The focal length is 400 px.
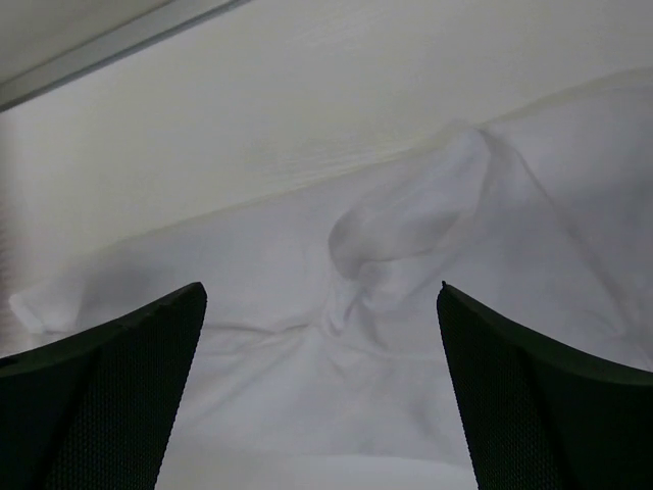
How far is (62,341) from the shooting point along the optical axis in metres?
0.09

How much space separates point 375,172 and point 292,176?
0.217ft

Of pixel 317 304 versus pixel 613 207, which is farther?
pixel 317 304

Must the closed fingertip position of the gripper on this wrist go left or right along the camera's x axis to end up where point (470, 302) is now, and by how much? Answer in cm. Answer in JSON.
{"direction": "right", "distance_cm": 4.7}

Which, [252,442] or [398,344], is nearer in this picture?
[398,344]

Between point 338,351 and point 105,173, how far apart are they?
28.3 centimetres

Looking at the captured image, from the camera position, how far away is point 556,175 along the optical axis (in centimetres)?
23.5

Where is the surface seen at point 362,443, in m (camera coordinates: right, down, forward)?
(0.020, 0.149, 0.294)

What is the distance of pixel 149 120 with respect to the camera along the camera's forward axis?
359 millimetres

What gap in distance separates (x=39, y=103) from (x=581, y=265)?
520 mm

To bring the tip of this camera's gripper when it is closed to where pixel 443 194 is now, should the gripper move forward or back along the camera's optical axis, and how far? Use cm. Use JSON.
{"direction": "forward", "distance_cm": 11.2}

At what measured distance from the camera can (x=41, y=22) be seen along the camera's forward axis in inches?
13.72

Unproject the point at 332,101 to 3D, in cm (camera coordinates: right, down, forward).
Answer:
(-0.3, -10.1, 28.9)

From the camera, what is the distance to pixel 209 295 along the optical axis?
1.122ft

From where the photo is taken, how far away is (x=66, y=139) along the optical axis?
40.5 cm

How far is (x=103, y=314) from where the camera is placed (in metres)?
0.40

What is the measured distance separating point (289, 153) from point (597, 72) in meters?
0.20

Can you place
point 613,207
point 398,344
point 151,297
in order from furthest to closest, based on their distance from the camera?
point 151,297 → point 398,344 → point 613,207

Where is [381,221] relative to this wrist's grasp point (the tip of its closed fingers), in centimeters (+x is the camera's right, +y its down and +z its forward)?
(3.7, -3.4, 13.0)

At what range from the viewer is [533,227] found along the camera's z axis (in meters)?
0.24

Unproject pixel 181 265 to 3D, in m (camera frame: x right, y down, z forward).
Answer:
(-0.136, 0.021, 0.353)

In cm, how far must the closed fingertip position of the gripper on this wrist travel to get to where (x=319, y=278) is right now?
15.1

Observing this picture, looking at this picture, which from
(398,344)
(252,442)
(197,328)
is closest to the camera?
(197,328)

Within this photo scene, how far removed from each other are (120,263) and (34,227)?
0.455 ft

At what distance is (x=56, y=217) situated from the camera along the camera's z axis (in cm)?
41.7

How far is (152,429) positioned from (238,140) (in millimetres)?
254
